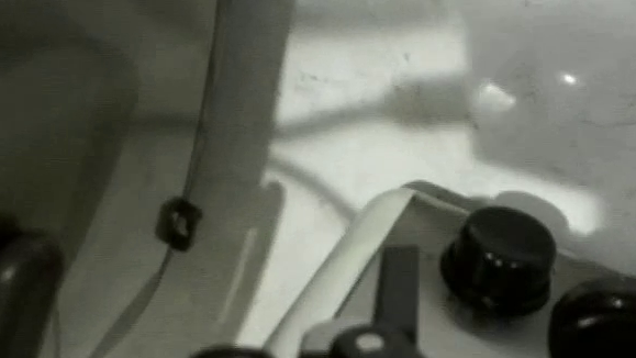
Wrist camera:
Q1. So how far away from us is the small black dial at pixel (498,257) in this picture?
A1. approx. 19.1 cm

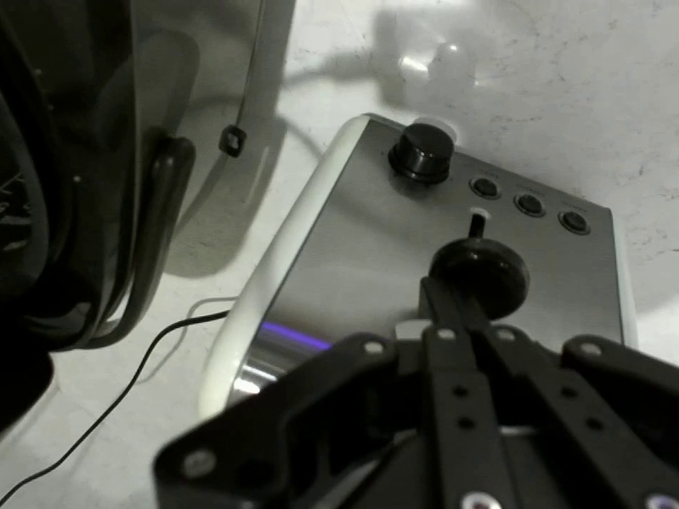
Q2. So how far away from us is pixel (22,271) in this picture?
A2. approx. 19.5 cm

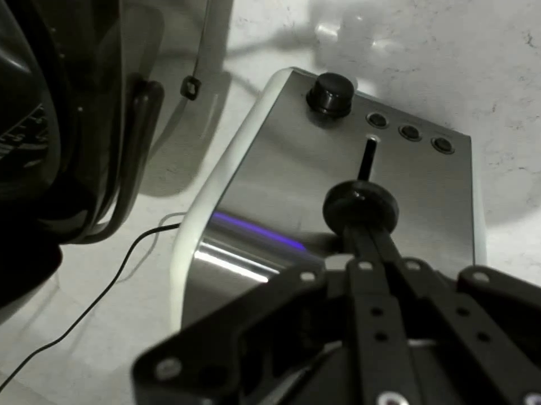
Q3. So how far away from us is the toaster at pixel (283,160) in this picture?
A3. approx. 22.5 cm

